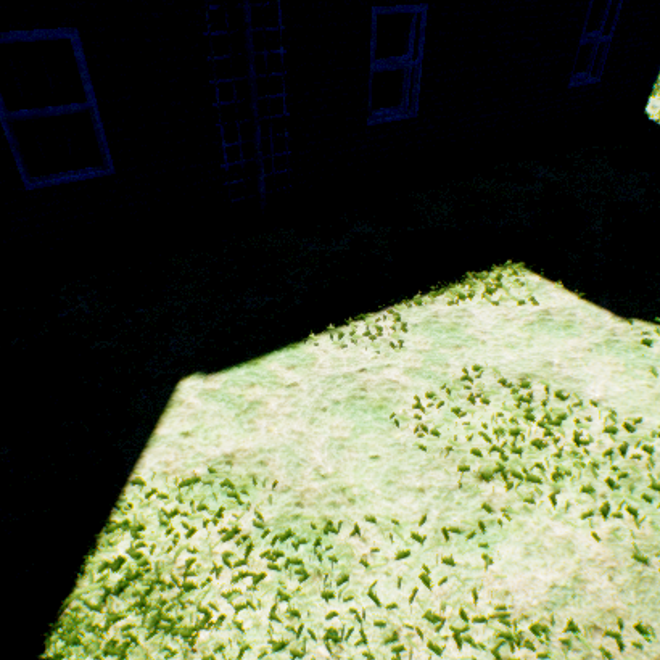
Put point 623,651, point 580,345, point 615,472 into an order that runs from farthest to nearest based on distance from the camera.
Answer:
point 580,345 → point 615,472 → point 623,651

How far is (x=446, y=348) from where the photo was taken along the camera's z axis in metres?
5.46

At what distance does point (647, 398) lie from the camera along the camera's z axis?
15.9 ft

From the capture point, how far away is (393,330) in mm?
5696

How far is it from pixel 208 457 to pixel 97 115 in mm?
4455

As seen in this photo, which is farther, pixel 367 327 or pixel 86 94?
pixel 86 94

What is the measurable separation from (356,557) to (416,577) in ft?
1.39

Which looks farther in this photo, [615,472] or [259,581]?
[615,472]

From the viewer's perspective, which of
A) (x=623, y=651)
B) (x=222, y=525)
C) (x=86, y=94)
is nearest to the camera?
(x=623, y=651)

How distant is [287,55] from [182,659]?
7.01 meters

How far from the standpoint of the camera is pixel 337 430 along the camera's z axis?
4501mm

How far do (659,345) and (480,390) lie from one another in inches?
87.3

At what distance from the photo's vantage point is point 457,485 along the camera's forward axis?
13.2ft

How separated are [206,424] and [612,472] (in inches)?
135

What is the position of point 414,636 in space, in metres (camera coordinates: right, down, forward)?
(0.52, 1.91, 3.12)

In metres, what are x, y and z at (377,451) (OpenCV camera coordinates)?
(0.40, 1.04, 4.32)

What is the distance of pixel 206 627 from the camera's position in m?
3.14

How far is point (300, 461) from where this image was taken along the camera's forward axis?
4229 millimetres

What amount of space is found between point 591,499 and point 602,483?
22 centimetres

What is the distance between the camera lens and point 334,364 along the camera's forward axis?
5.22 m

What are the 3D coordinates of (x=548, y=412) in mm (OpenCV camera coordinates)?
(1982, 764, 4649)

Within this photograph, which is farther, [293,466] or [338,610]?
[293,466]

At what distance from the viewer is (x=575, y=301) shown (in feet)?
20.4
